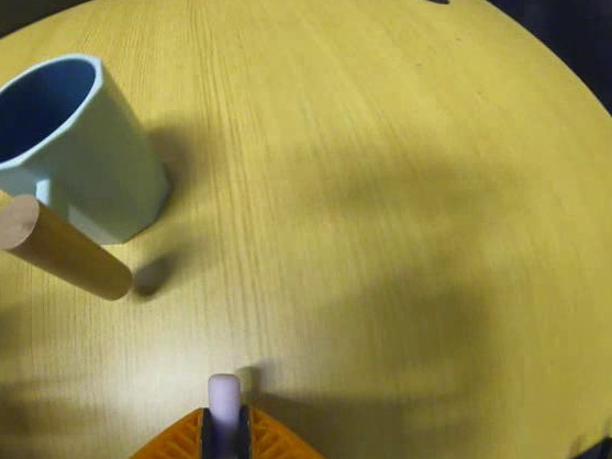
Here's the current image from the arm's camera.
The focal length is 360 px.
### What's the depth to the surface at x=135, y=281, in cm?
I'd estimate 17.1 cm.

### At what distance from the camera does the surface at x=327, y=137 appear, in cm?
Estimated at 21.4 cm.

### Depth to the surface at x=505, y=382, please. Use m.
Estimated at 0.155 m.

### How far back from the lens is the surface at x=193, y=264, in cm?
The depth is 17.6 cm.

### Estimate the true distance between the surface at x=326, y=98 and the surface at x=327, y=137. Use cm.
~4.2 cm

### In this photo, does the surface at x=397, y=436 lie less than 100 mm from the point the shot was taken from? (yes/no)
no

